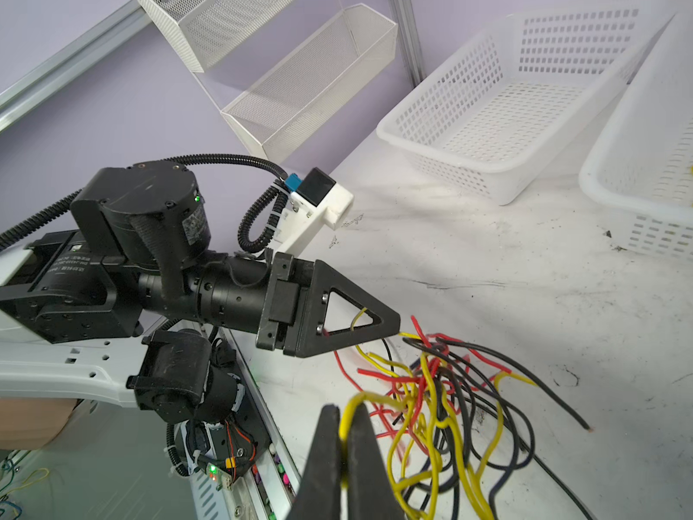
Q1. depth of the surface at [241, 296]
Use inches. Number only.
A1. 8.5

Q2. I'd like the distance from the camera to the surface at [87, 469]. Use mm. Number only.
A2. 483

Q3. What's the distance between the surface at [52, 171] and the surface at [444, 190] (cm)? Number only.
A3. 62.6

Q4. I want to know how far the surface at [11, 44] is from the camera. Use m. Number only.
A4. 0.372

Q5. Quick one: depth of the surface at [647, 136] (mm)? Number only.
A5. 341

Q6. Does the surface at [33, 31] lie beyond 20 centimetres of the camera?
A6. yes

